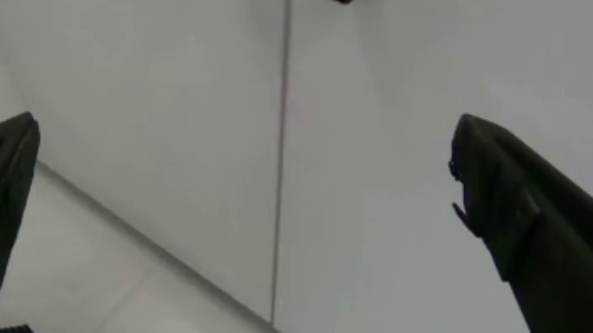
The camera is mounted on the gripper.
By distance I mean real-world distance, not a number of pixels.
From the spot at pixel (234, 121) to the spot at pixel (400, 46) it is 7 in.
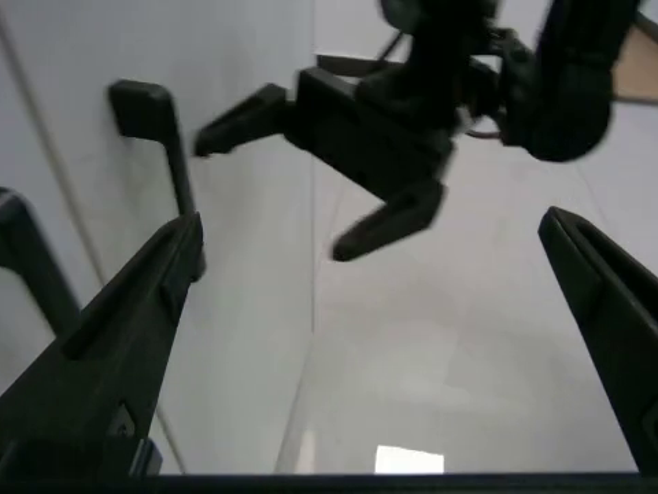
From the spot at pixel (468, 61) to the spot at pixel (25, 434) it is 11 in.
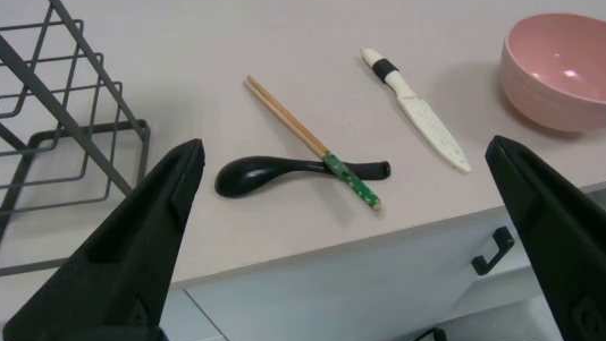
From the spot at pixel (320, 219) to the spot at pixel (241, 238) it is 3 in.
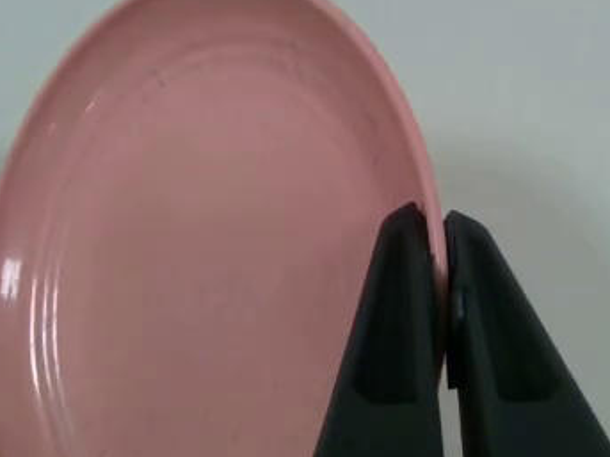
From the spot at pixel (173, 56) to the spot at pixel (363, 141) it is 3 in.
